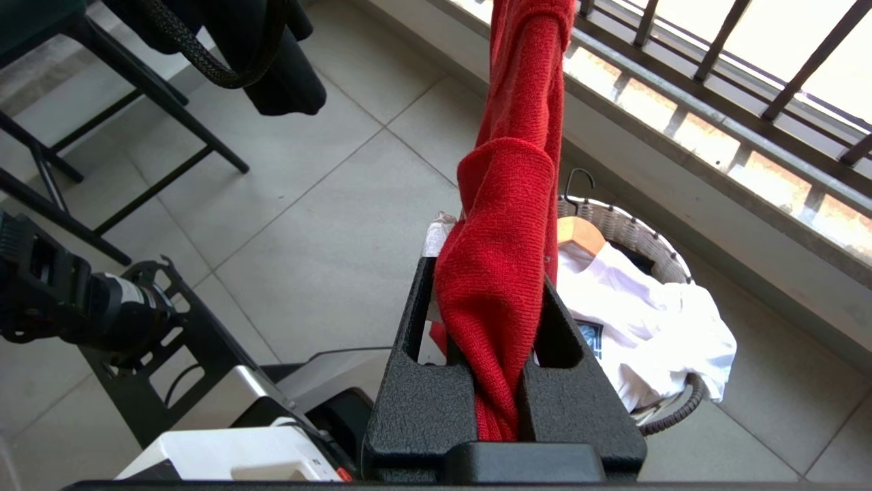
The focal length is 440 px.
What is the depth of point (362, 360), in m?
0.736
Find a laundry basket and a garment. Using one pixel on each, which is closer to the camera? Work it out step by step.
Laundry basket: at (622, 227), depth ~ 67.7 cm
Garment: at (667, 336), depth ~ 57.2 cm
Comparison: 57.2 < 67.7
Closer to the camera: garment
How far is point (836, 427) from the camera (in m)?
0.800
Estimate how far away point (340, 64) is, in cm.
132.5
